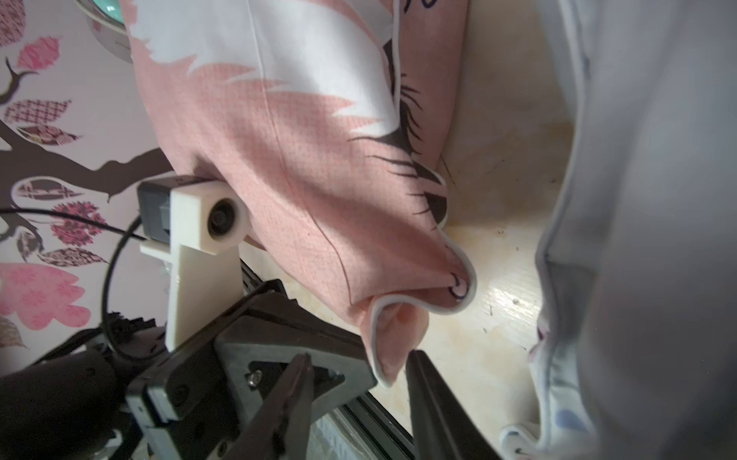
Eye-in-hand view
Query: What distance is there between the spot at (525,393) and the spot at (531,247)? Use cm.
Result: 8.4 cm
Query: Find the depth of the spot at (579,385). Use cm.
Result: 9.3 cm
Query: What distance is the spot at (531,247) from the camera at? Use cm.
Result: 14.4 cm
Query: From where this photo was taken, how far away is the spot at (577,343)? Use cm.
Result: 9.3 cm
Query: For this image, determine the depth of the spot at (296,390). Use cm.
Result: 8.1 cm
Query: Using depth, how far is the spot at (579,385) from the spot at (296,390)? Use cm.
Result: 9.9 cm
